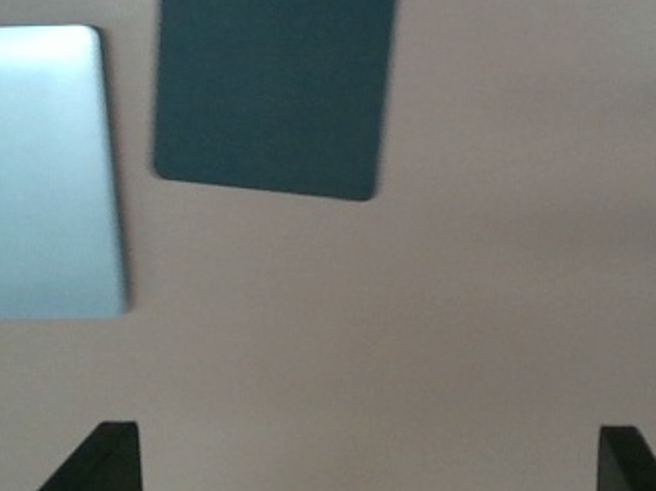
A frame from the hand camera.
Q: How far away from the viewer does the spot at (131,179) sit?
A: 577 mm
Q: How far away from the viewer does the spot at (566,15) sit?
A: 512 mm
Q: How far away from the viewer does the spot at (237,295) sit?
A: 596 mm
